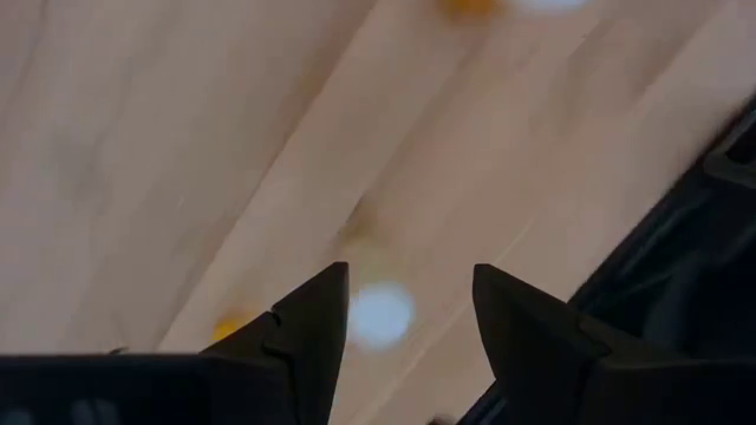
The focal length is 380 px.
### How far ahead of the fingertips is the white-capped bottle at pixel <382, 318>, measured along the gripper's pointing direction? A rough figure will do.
Approximately 11 cm

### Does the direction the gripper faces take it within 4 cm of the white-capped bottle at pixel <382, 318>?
No

